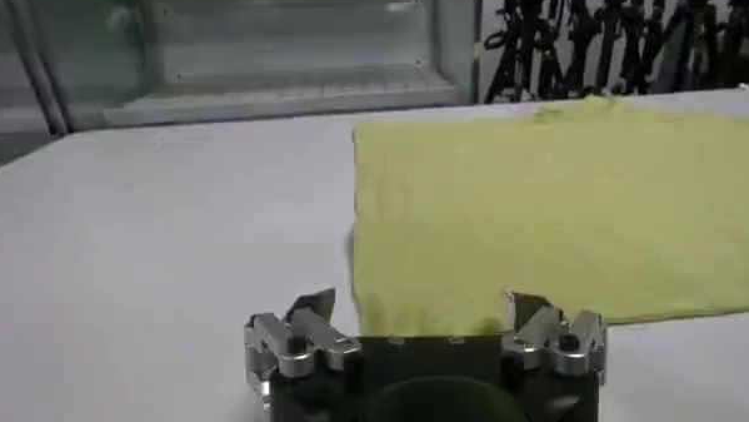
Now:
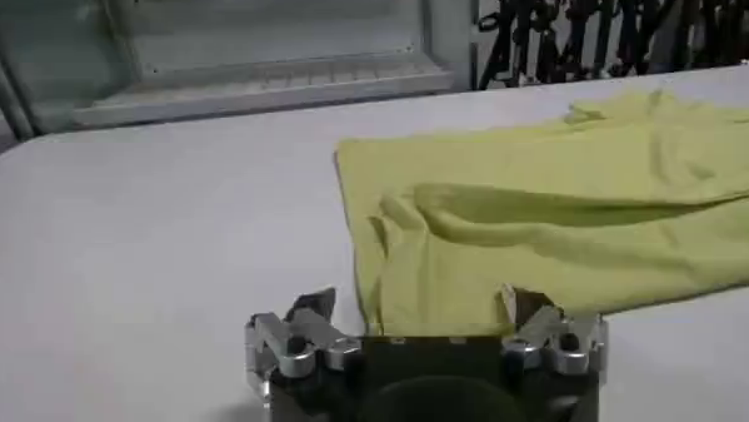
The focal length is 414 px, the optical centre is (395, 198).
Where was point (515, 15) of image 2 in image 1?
[520, 35]
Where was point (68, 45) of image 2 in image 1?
[102, 51]
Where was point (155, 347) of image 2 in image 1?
[175, 296]
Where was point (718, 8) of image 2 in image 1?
[721, 33]
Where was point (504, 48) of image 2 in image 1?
[510, 65]
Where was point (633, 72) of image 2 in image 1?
[636, 92]
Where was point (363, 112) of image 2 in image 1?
[365, 120]
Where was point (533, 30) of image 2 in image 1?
[536, 49]
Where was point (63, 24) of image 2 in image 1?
[99, 32]
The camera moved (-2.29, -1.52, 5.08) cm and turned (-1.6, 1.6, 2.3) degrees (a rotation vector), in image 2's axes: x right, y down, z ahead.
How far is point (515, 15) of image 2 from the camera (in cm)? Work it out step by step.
Match in image 1: (520, 35)
Lens distortion: small
Corrected for the turn = (520, 35) rotated by (1.6, -1.6, -2.3) degrees = (502, 18)
Parallax in x = 502 − 515 = -13 px
Pixels from centre = 502 − 395 = 107 px
Depth = (focal length × move right − pixels from centre × move ahead) ÷ parallax = (414 × (-2.29) − 107 × 5.08) ÷ (-13) = (-948.06 − 543.56) ÷ (-13) = -1491.62 ÷ (-13) = 114.7 cm
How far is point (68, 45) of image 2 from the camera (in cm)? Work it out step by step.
Match in image 1: (102, 51)
Lens distortion: small
Corrected for the turn = (102, 51) rotated by (1.6, -1.6, -2.3) degrees = (75, 47)
Parallax in x = 75 − 68 = 7 px, too small to triangulate
Estimated depth ≈ 97.9 cm
